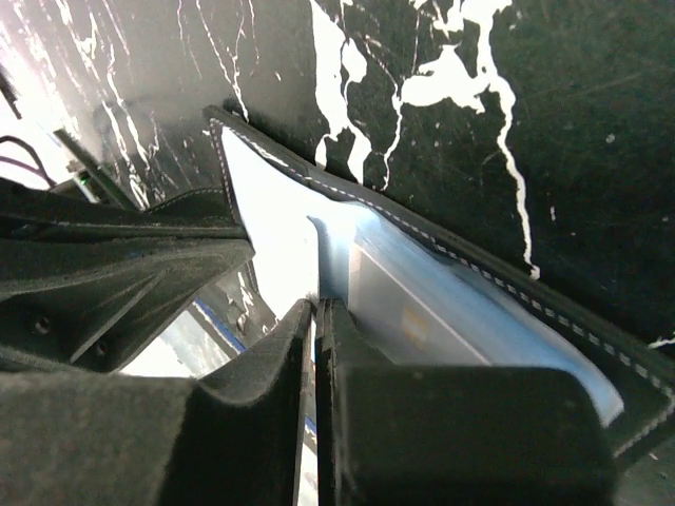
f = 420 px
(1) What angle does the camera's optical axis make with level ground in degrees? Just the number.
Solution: 30
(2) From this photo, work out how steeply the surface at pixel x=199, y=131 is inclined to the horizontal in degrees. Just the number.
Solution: 0
